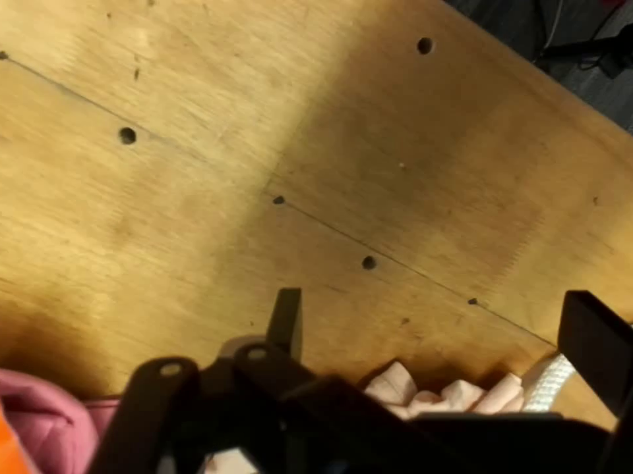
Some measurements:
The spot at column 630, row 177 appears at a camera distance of 12.1 in.
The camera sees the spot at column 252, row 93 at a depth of 10.8 in.
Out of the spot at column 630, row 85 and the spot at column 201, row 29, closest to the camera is the spot at column 201, row 29.
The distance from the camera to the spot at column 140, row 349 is 12.2 in.
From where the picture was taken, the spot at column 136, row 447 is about 3.4 in away.
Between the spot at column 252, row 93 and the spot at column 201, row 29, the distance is 1.6 in.
